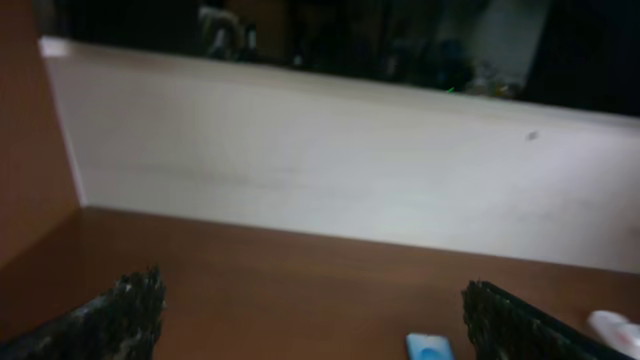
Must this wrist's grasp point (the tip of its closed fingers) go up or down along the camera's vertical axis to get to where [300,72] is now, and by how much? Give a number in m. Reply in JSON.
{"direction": "up", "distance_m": 0.260}

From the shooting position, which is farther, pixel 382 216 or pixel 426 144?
pixel 382 216

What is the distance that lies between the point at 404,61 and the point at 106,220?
2.534 ft

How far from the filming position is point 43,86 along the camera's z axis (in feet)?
2.194

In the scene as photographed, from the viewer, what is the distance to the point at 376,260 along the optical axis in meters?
0.779

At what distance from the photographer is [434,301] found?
2.240 feet

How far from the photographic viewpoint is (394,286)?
0.707 m

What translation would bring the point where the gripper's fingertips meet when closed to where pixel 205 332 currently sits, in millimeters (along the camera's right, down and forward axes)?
(-194, 222, 449)

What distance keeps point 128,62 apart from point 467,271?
90.0 centimetres

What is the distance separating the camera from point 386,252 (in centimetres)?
81.3

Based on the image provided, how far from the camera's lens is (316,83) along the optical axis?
27.06 inches

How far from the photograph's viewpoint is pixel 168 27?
64.9cm

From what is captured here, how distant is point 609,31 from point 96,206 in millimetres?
1202

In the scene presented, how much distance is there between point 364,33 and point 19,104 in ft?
2.245

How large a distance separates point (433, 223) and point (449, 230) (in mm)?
49

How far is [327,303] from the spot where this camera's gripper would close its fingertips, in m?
0.580

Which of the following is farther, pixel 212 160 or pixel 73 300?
pixel 212 160

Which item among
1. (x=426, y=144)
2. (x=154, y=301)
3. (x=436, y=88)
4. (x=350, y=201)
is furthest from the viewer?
(x=350, y=201)

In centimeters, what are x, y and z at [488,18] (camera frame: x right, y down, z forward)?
(32.8, -31.8, 62.9)

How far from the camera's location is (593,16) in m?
0.621

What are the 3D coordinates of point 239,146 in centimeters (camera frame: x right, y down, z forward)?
(-18.7, -7.9, 74.8)

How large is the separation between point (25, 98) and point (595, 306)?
1295 millimetres

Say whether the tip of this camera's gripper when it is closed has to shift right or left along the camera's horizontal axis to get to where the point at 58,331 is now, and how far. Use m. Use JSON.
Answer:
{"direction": "left", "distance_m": 0.050}

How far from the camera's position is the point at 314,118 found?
719 millimetres

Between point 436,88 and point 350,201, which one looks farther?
point 350,201

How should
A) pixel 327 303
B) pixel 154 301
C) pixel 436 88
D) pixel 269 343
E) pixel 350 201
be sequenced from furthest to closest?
pixel 350 201
pixel 436 88
pixel 327 303
pixel 269 343
pixel 154 301

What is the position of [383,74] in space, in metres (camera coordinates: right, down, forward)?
(0.131, -0.223, 0.679)
